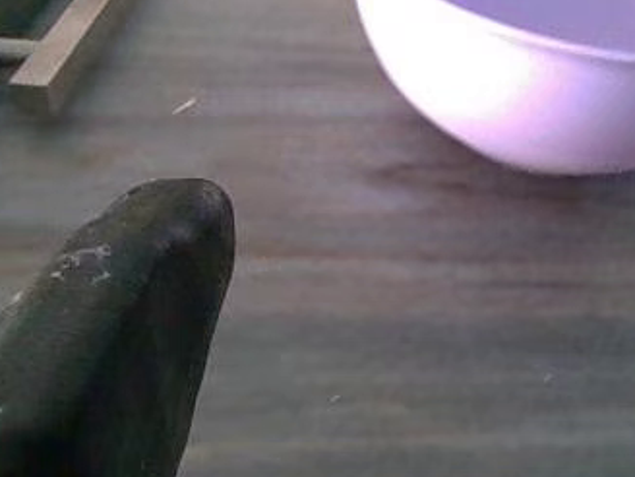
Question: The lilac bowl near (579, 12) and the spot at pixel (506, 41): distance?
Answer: 10.9 cm.

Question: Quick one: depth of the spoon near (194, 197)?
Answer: I can't answer that: there isn't a spoon in the photo.

